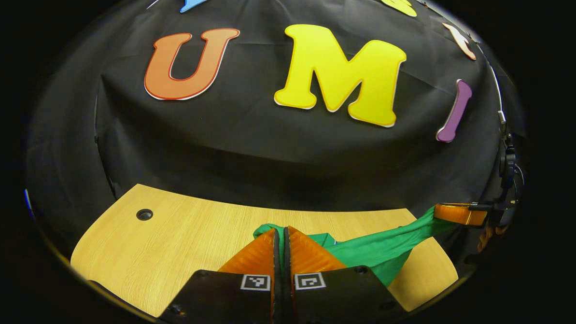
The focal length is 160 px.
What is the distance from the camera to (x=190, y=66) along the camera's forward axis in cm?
28.7

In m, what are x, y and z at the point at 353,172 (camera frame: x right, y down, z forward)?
(0.198, 0.035, 0.435)

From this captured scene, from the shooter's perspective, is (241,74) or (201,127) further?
(201,127)

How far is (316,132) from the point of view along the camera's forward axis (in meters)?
0.381

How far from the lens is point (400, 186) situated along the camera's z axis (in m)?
0.485

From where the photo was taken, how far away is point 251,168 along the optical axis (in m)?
0.423

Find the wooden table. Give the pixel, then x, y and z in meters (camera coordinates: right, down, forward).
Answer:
(176, 246), at (-0.254, 0.223, 0.237)

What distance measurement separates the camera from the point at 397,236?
10.02 inches

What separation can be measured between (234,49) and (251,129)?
10.22 inches

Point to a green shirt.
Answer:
(380, 247)

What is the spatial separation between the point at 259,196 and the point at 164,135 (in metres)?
0.378

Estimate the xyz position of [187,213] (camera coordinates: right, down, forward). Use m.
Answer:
(-0.277, 0.164, 0.341)

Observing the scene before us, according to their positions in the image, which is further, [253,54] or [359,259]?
[253,54]

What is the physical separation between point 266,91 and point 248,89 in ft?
0.148

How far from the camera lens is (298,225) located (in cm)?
37.9

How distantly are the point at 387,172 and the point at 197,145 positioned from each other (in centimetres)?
60.2

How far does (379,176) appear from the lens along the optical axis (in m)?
0.450

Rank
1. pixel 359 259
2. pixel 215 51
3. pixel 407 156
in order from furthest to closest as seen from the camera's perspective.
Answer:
pixel 407 156, pixel 215 51, pixel 359 259

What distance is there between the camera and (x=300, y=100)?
13.64 inches
